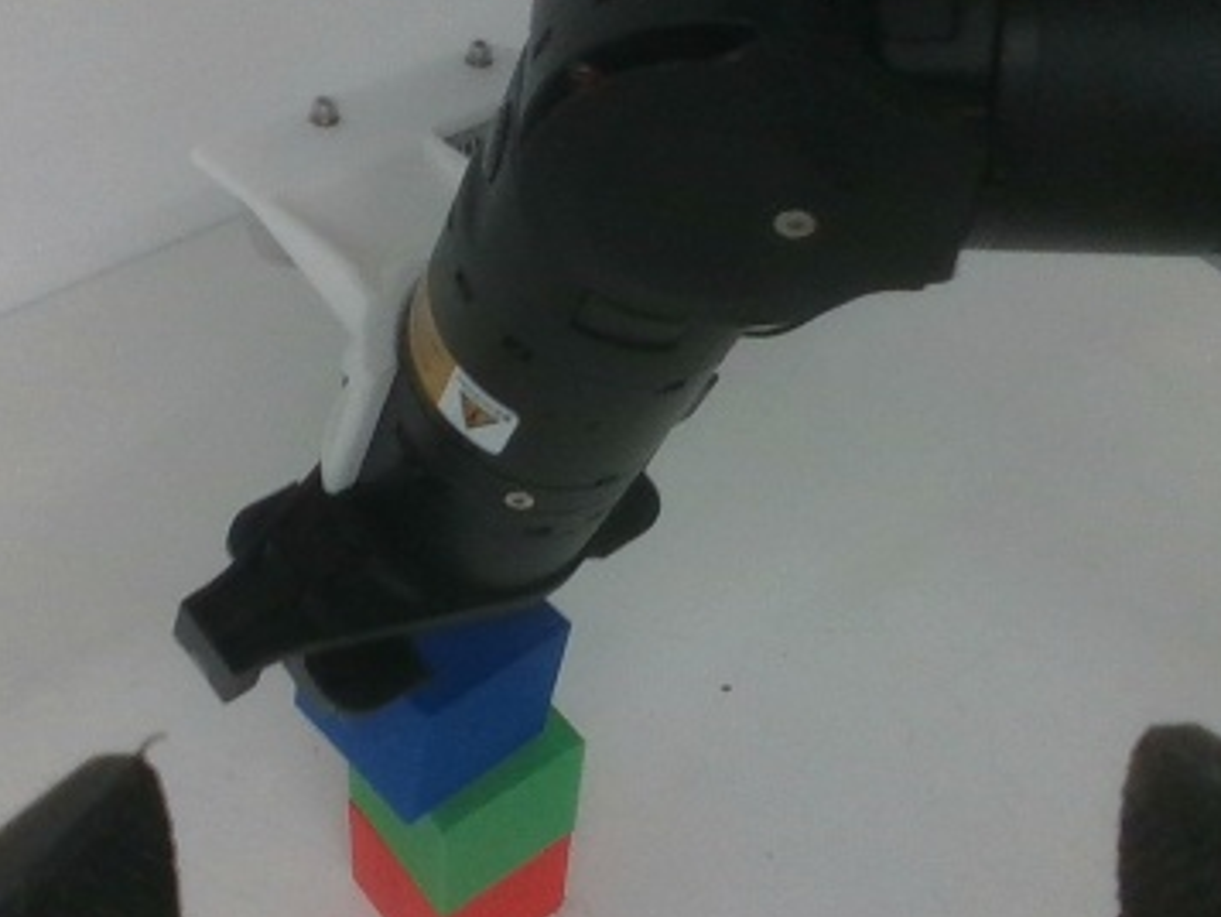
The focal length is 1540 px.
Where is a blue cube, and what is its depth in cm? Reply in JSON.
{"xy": [432, 744], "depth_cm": 39.6}
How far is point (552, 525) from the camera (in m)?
0.313
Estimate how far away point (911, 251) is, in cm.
21.7
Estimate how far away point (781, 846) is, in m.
0.533
